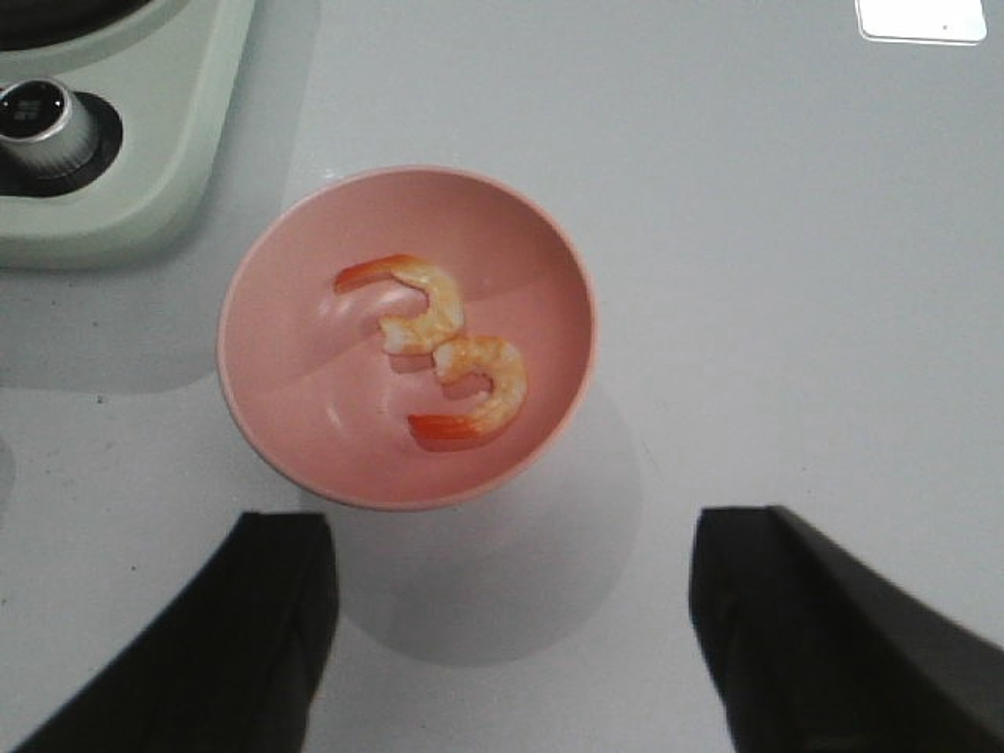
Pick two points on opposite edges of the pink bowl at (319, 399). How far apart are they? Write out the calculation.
Real span: about 13.2 cm
Opposite edges: (218, 338), (595, 338)
Apparent span = 595 - 218 = 377 px
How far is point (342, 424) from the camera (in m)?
0.31
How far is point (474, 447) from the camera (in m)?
0.30
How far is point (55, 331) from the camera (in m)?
0.34
